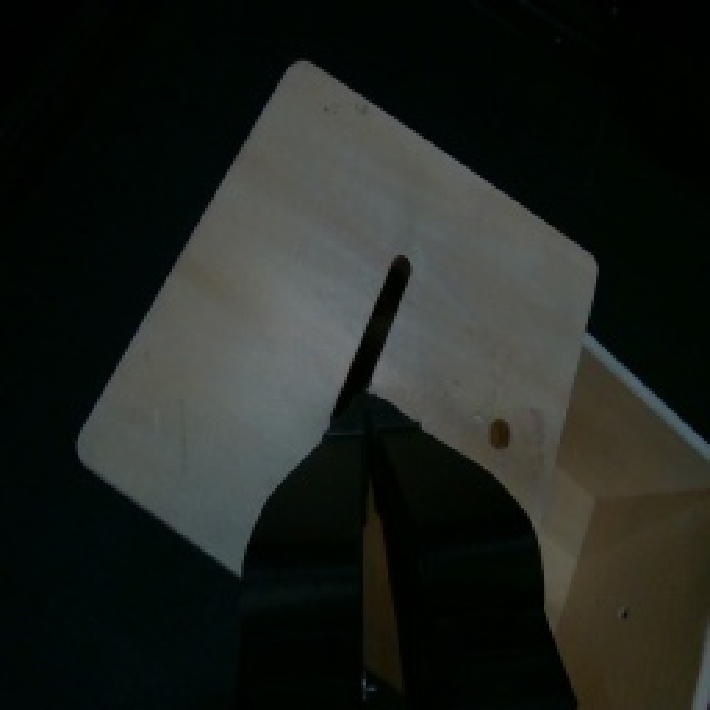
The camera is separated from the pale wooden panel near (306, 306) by 16 cm.
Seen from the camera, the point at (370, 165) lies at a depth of 17 cm.
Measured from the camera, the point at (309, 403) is 15 cm away.
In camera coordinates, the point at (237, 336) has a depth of 15 cm.
